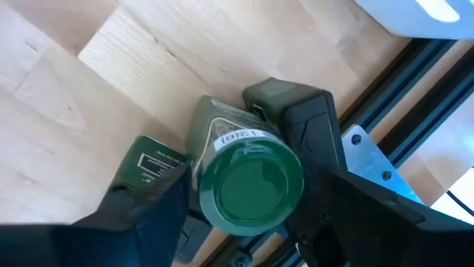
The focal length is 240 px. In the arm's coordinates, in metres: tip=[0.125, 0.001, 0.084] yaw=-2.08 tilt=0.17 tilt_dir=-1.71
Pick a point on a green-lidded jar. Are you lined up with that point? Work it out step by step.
Green-lidded jar: at (252, 185)
Going straight down, the gripper lands at: (259, 172)
Gap right in the image ≈ -0.006 m
Gap up in the image ≈ 0.002 m
Image right, in the arm's axes = (cos(yaw), sin(yaw)) = (cos(-2.08), sin(-2.08)) = (-0.487, -0.873)
Image up, in the arm's axes = (-sin(yaw), cos(yaw)) = (0.873, -0.487)
Move = gap right · image right + gap up · image up = -0.006 · (-0.487, -0.873) + 0.002 · (0.873, -0.487) = (0.005, 0.004) m
New position = tip + move = (0.125, 0.001) + (0.005, 0.004) = (0.130, 0.005) m
Distance to move = √(0.005² + 0.004²) = 0.006 m
Lined up (within 0.02 m)? 0.006 < 0.02, so yes
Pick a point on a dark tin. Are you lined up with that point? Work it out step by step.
Dark tin: at (152, 163)
Going straight down, the gripper lands at: (259, 172)
Gap right in the image ≈ -0.058 m
Gap up in the image ≈ -0.017 m (as if seen from straight overhead; perspective puts the point's pixel above the landing spot)
Image right, in the arm's axes = (cos(yaw), sin(yaw)) = (cos(-2.08), sin(-2.08)) = (-0.487, -0.873)
Image up, in the arm's axes = (-sin(yaw), cos(yaw)) = (0.873, -0.487)
Move = gap right · image right + gap up · image up = -0.058 · (-0.487, -0.873) + (-0.017) · (0.873, -0.487) = (0.013, 0.059) m
New position = tip + move = (0.125, 0.001) + (0.013, 0.059) = (0.138, 0.060) m
Distance to move = √(0.013² + 0.059²) = 0.060 m
Lined up (within 0.02 m)? 0.060 ≥ 0.02, so no
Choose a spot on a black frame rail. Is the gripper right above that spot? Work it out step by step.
Black frame rail: at (404, 130)
Going straight down, the gripper lands at: (259, 172)
Gap right in the image ≈ 0.164 m
Gap up in the image ≈ -0.014 m (as if seen from straight overhead; perspective puts the point's pixel above the landing spot)
Image right, in the arm's axes = (cos(yaw), sin(yaw)) = (cos(-2.08), sin(-2.08)) = (-0.487, -0.873)
Image up, in the arm's axes = (-sin(yaw), cos(yaw)) = (0.873, -0.487)
Move = gap right · image right + gap up · image up = 0.164 · (-0.487, -0.873) + (-0.014) · (0.873, -0.487) = (-0.092, -0.136) m
New position = tip + move = (0.125, 0.001) + (-0.092, -0.136) = (0.033, -0.135) m
Distance to move = √((-0.092)² + (-0.136)²) = 0.164 m
Lined up (within 0.02 m)? 0.164 ≥ 0.02, so no
